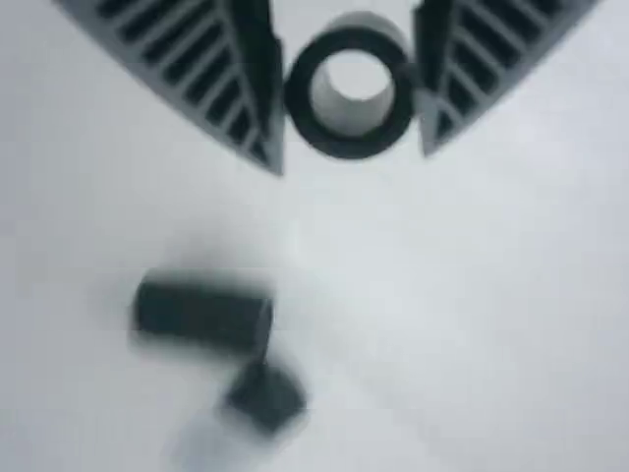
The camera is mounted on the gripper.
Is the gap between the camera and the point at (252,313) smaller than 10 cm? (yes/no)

No

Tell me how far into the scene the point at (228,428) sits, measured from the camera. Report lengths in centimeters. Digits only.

23.3

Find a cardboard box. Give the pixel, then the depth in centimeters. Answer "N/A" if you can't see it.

N/A

